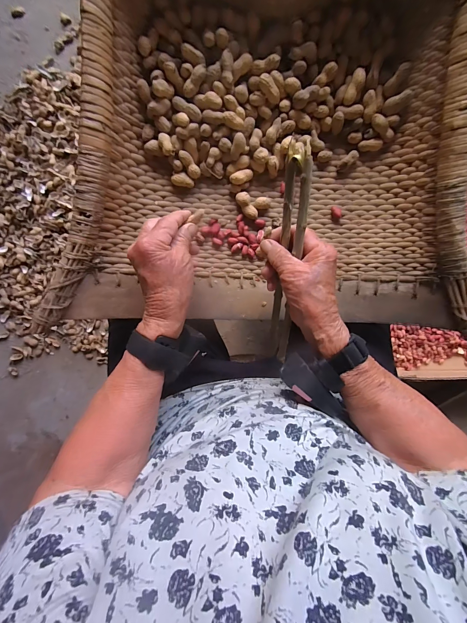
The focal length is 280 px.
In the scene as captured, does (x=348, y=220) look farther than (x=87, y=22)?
Yes

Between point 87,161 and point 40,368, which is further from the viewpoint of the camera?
point 40,368

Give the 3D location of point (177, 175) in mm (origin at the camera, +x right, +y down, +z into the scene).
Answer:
(-73, -176, 366)

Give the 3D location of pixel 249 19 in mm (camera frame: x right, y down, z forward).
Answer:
(19, -343, 332)

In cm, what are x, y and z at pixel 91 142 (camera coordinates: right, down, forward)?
(-14.7, -17.5, 29.2)

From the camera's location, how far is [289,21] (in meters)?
0.321

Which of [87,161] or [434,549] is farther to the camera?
[87,161]

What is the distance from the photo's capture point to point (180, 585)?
0.164 m

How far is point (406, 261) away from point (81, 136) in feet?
1.331

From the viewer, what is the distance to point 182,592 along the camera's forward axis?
0.530 ft

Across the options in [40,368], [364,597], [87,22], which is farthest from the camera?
[40,368]

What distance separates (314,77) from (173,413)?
45.8 cm

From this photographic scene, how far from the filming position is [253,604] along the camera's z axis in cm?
16.2

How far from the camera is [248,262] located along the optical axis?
398 mm

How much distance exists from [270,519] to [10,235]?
33.07 inches

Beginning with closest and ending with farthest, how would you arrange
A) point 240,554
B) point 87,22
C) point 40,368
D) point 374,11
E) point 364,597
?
1. point 364,597
2. point 240,554
3. point 87,22
4. point 374,11
5. point 40,368

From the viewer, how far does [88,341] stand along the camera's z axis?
729mm

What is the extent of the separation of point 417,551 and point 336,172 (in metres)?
0.400

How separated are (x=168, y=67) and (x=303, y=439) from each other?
42.4 cm

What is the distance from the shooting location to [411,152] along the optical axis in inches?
13.75

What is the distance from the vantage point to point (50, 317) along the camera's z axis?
320 millimetres

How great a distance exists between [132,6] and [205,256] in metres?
0.290

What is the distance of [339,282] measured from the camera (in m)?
0.397
